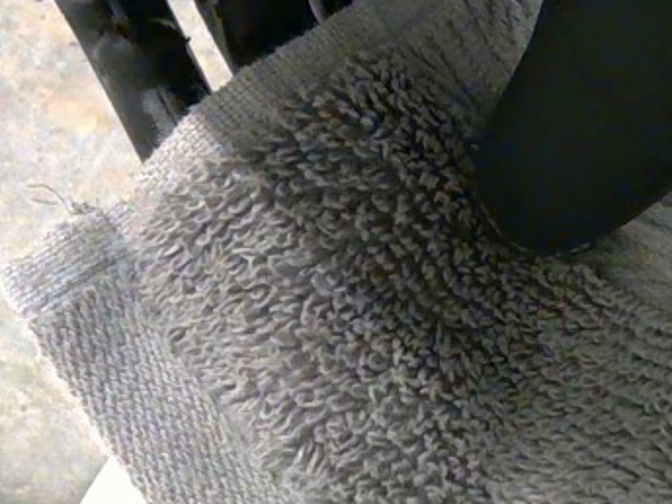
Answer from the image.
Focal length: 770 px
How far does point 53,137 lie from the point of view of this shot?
around 20.1 inches
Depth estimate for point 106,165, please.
around 20.5 inches
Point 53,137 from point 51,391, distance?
around 6.8 inches
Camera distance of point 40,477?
around 22.2 inches
